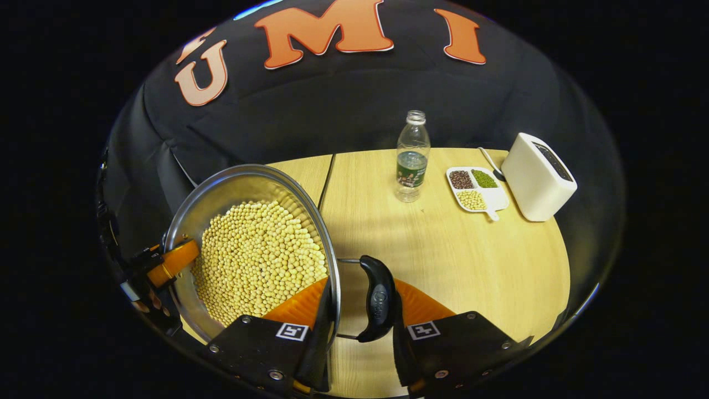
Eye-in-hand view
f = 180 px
Say the depth of the point at (332,131).
0.551 m
If I'm looking through this camera, how far away is the point at (453,129)?
0.502 m
The point at (265,340) or the point at (443,234), which one's closer?
The point at (265,340)
